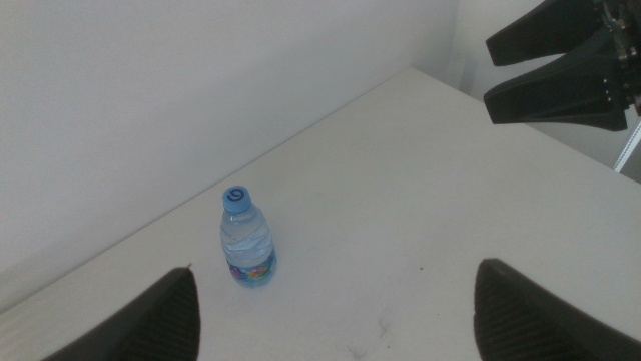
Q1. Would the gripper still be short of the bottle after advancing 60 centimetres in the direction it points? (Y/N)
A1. N

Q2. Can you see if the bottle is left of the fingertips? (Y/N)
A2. Y

